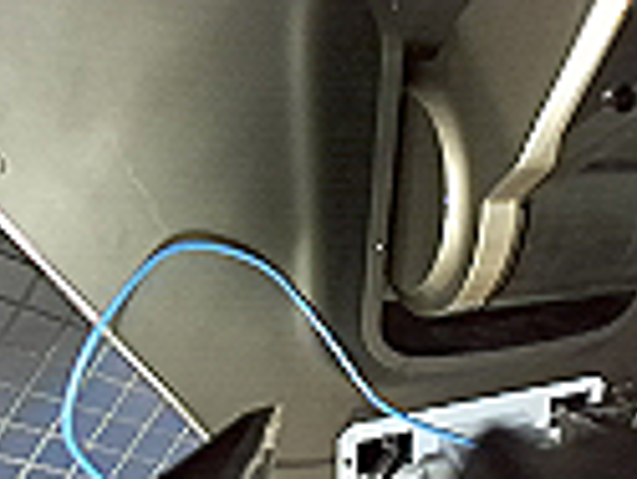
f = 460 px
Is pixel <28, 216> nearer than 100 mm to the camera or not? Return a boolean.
False
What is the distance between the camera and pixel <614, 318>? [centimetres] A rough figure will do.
About 31 cm.
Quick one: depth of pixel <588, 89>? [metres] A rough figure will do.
About 0.15 m.
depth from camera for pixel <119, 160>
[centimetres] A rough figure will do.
About 23 cm.
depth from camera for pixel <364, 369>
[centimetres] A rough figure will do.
About 28 cm.
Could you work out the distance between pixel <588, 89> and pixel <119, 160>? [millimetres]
About 207 mm.
